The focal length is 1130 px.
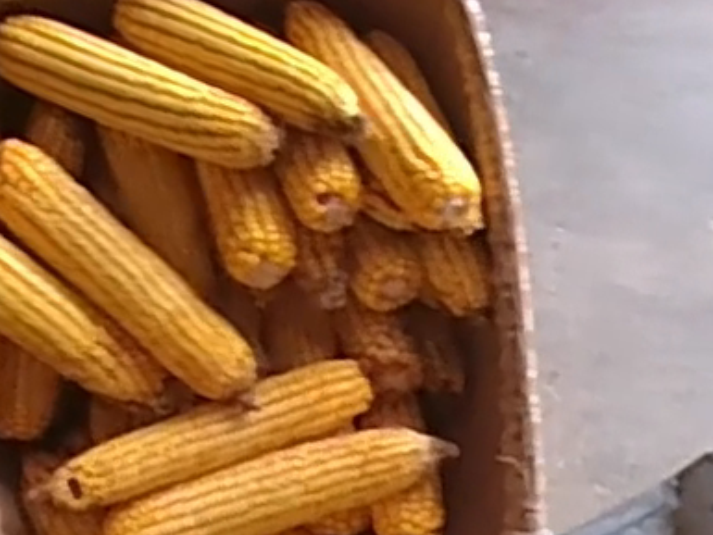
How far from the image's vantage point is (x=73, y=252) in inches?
29.03

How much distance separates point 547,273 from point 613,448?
165 mm

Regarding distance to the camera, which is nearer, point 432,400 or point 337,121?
point 337,121

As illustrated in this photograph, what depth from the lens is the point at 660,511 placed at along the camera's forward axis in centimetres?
74.3

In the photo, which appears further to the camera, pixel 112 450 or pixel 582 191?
pixel 582 191

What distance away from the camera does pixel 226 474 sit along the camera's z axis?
0.756 metres

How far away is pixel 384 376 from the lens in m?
0.805

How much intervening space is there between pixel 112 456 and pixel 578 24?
0.637 meters

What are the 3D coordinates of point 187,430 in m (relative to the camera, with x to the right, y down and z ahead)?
(-0.110, 0.106, 0.751)

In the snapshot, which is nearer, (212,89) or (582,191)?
(212,89)

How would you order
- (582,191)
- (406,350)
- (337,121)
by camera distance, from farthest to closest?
(582,191) > (406,350) > (337,121)

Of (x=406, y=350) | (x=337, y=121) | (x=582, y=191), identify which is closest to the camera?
(x=337, y=121)

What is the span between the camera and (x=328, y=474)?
752 mm

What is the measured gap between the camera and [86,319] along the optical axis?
2.444 feet

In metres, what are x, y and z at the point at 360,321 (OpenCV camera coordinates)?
(0.003, 0.038, 0.806)

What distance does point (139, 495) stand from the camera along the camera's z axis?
74.5 cm

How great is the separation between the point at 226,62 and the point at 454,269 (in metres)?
0.208

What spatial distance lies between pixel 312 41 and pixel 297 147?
96 millimetres

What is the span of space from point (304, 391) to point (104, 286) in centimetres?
14.8

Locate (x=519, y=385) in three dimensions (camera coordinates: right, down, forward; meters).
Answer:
(0.108, 0.078, 0.746)

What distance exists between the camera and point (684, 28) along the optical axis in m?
1.093

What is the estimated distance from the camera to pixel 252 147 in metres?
0.723

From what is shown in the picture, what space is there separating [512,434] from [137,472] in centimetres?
24.4
